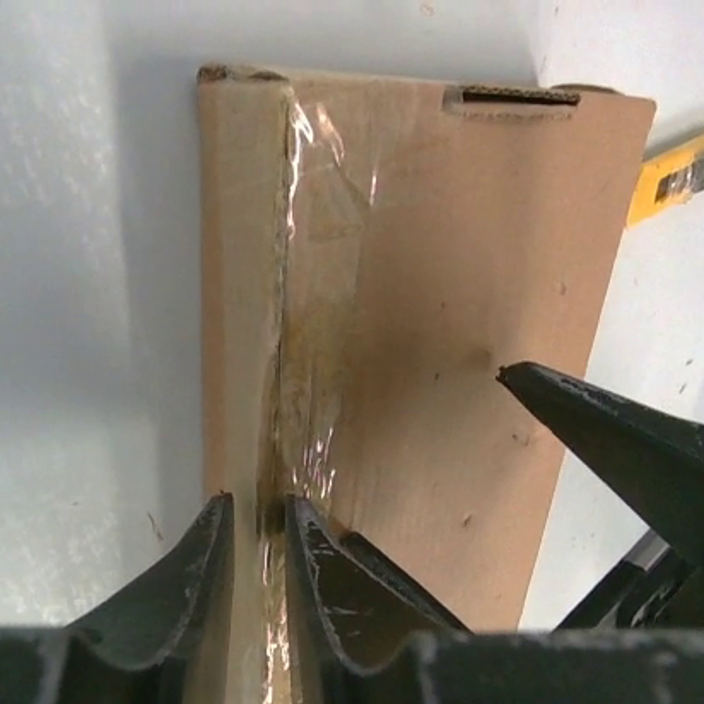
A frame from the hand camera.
Input: How far to the side of the end effector does the yellow utility knife at pixel (699, 159) lie? Answer in millimeters. No need to be exact. Tell me briefly.
Output: Something like 185 millimeters right.
Input: With 100 millimeters more along my pointing direction, would I still be short of the yellow utility knife at pixel (699, 159)? Return a boolean.
Output: True
